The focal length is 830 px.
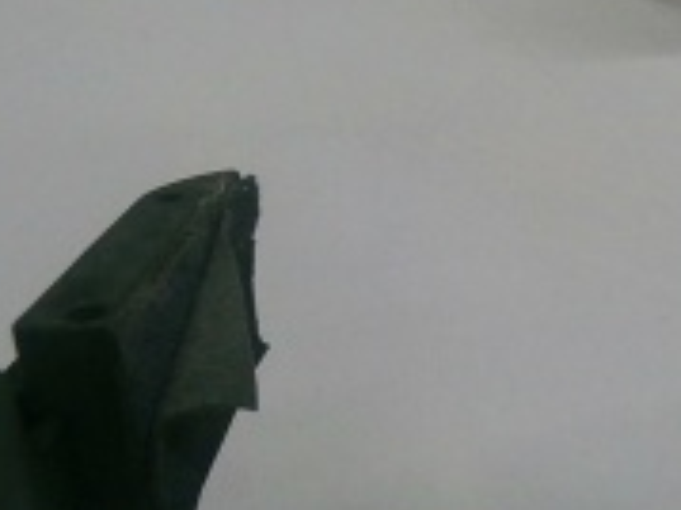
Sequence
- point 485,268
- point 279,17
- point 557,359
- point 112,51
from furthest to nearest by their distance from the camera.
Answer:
point 279,17, point 112,51, point 485,268, point 557,359

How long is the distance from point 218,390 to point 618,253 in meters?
0.143

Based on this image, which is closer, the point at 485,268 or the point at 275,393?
the point at 275,393

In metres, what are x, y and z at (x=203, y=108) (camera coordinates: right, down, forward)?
(-0.037, -0.041, 0.243)

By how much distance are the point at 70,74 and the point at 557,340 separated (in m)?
0.159

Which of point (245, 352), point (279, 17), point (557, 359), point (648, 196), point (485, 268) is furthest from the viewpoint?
point (279, 17)

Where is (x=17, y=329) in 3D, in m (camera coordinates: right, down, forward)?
(-0.028, 0.007, 0.077)

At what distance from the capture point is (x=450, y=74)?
0.273 m

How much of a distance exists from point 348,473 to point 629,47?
21.9cm

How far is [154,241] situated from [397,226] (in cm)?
12.4

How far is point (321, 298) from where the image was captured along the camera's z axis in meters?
0.189

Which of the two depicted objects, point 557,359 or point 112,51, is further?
point 112,51

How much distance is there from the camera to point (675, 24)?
0.321m

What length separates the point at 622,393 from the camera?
0.173 meters

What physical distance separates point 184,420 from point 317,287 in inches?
4.06

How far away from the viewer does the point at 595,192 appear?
0.229m

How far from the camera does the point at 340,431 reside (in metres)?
0.161

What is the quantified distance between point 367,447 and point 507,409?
3.1 cm

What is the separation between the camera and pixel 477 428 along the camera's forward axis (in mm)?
164

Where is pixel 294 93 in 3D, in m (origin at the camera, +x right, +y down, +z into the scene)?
(-0.012, -0.048, 0.254)

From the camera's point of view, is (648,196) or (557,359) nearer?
(557,359)

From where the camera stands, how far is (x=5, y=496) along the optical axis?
64mm

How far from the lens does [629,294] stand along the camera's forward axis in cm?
19.8
